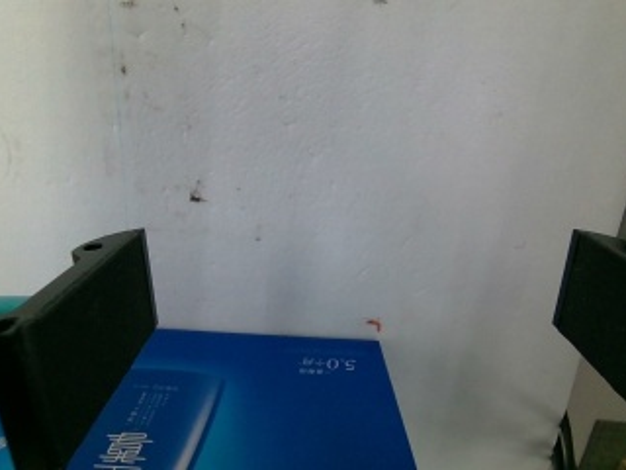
Point column 286, row 353: more than 400 mm from the lens or not?
[A] Yes
[B] No
[B]

what is distance of point column 44, row 165 to the camera
[A] 1110 mm
[B] 233 mm
[C] 509 mm
[B]

Compute the depth of point column 233, row 412 in camera coordinates.
[A] 382 mm
[B] 202 mm
[C] 106 mm
[B]

